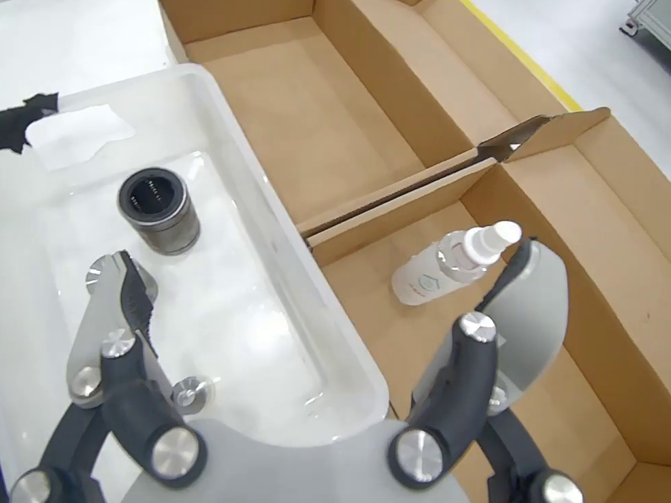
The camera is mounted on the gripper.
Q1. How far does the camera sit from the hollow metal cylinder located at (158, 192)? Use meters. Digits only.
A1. 0.263

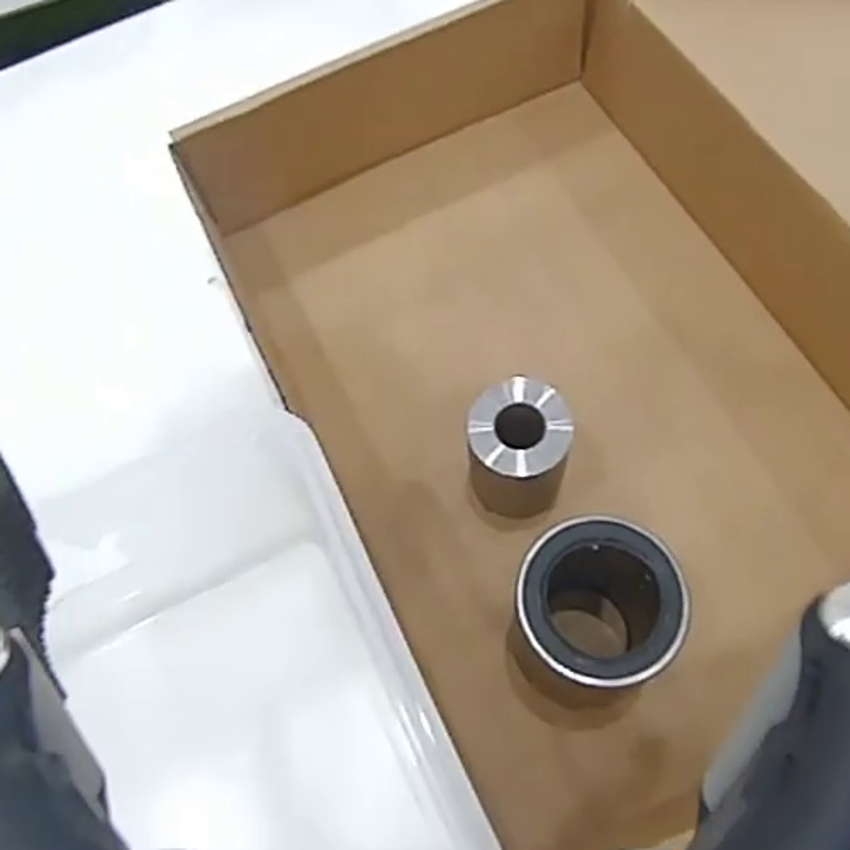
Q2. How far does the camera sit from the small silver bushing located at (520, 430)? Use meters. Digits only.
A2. 0.296

